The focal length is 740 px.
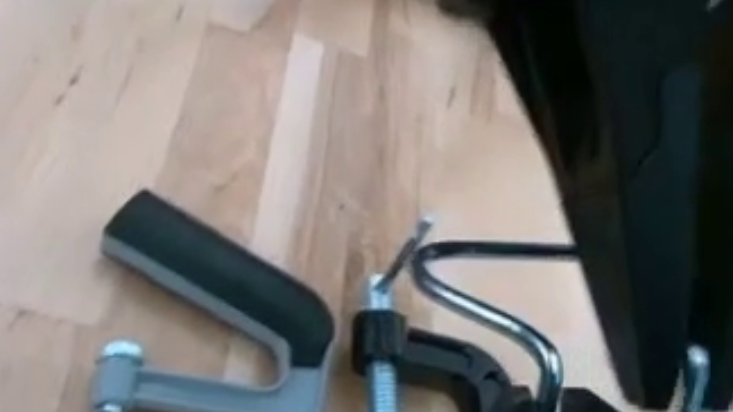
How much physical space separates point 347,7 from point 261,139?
138mm

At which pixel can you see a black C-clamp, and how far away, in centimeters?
[444, 370], 30.7 centimeters

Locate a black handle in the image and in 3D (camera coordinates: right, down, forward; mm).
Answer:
(213, 288), at (-58, 33, 293)

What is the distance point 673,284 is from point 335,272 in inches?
9.66

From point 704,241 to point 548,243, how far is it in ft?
0.960

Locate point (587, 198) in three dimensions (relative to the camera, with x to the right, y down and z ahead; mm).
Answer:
(35, -1, 113)

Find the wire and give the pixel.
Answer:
(550, 367)

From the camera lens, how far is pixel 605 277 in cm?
11.0

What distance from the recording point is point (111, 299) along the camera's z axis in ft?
0.959

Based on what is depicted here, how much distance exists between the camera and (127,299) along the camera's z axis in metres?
0.294

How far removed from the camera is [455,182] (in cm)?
41.1

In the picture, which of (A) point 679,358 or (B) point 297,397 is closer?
(A) point 679,358

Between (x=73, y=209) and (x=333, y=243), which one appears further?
(x=333, y=243)

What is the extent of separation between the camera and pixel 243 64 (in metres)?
0.404

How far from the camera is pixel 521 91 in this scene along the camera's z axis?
5.16 inches

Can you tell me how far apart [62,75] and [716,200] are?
310 millimetres

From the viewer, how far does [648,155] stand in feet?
0.325

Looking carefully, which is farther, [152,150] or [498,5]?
[152,150]

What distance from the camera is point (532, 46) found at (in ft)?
0.403

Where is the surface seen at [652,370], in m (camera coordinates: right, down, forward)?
(0.043, 0.025, 0.104)
